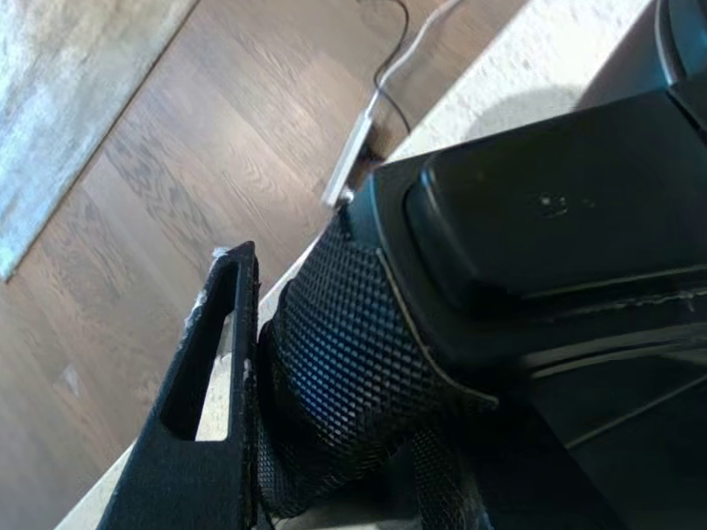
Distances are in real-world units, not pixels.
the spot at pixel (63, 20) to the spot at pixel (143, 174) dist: 0.6 metres
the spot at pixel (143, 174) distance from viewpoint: 1.5 metres
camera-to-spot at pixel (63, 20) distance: 1.7 metres
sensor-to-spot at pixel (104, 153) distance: 1.6 metres
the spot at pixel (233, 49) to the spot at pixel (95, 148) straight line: 0.5 metres
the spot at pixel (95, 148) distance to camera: 1.6 metres
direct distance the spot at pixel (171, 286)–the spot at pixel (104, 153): 0.5 metres
